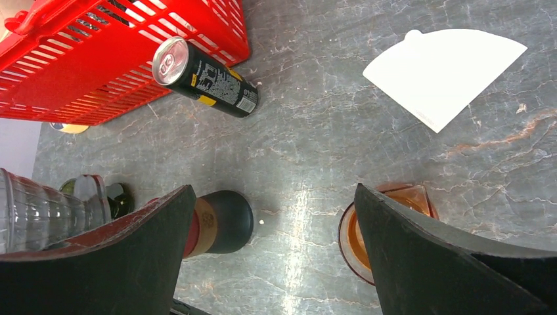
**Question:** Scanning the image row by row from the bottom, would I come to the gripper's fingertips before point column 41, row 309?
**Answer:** no

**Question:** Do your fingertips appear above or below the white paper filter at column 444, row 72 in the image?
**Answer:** below

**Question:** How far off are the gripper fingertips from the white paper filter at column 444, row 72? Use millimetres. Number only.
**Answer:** 280

